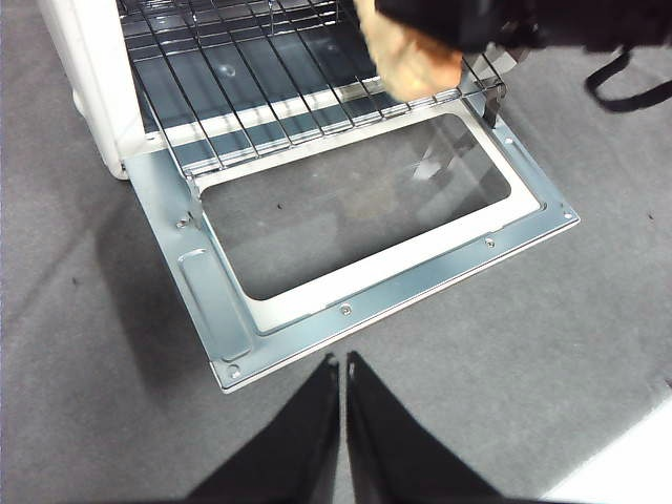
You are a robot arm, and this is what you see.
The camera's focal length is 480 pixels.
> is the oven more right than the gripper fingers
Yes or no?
no
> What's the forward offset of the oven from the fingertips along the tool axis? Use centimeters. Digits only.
24.5
